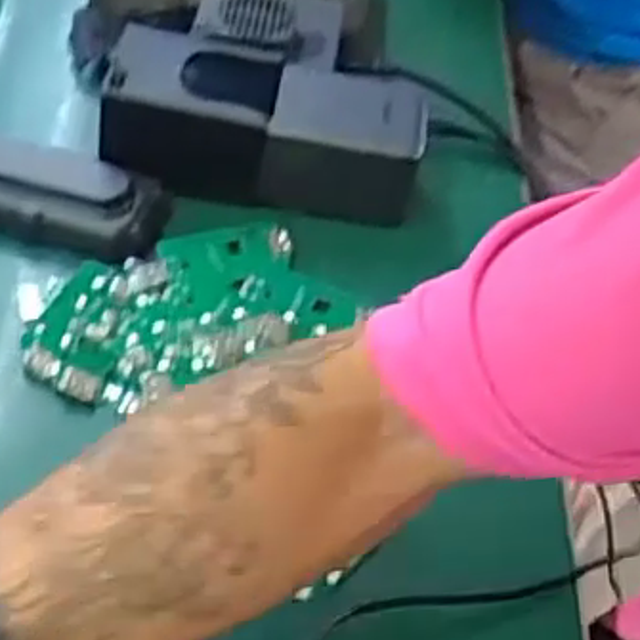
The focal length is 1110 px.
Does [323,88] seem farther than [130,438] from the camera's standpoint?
Yes

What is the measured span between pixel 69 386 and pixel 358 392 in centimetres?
17.7

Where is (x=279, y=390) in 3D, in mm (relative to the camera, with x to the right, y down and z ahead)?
(-12, 21, 336)

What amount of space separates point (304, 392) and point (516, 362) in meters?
0.066

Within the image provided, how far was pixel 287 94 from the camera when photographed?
54.1 cm

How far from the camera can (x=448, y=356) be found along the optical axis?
320 mm

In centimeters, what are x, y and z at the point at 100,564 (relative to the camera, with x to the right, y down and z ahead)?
(-6.2, 6.9, 30.7)

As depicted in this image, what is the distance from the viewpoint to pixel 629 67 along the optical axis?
2.695ft

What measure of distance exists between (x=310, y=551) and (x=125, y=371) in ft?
0.554

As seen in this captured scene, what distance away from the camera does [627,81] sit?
0.823 meters

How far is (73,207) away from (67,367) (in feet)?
0.284

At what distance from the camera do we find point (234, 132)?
53.4 centimetres

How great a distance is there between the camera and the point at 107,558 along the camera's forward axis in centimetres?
30.8

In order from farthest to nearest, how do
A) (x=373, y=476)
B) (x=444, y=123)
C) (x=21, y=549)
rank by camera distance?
(x=444, y=123) > (x=373, y=476) > (x=21, y=549)

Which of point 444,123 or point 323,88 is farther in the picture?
point 444,123

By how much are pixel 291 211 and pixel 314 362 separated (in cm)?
23.6

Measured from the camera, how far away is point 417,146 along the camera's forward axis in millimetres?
535

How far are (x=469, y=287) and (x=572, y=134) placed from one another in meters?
0.552

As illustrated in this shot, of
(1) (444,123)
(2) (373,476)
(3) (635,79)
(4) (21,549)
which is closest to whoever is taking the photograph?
(4) (21,549)

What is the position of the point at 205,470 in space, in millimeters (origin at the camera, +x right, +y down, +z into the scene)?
(-33, 44, 320)

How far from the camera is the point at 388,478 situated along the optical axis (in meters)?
0.345

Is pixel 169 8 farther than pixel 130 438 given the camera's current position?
Yes

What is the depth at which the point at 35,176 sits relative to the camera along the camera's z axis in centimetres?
52.0
